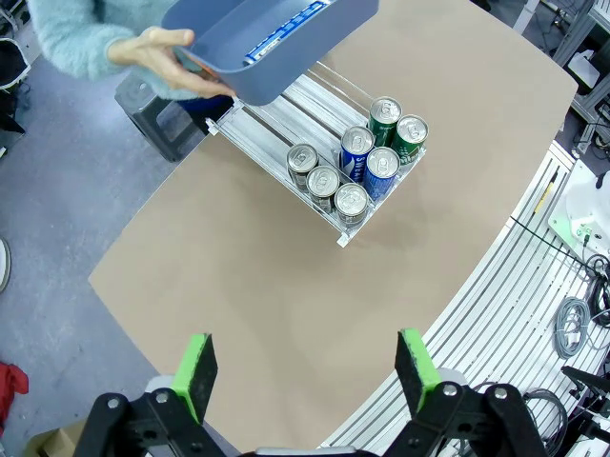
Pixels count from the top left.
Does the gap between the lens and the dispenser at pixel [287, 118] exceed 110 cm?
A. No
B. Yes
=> A
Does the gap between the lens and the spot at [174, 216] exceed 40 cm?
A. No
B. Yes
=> B
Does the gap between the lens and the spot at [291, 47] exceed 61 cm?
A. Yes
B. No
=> B
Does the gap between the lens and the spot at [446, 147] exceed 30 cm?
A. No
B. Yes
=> B
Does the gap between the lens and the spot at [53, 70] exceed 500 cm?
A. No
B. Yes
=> A
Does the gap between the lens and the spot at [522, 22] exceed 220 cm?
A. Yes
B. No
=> B
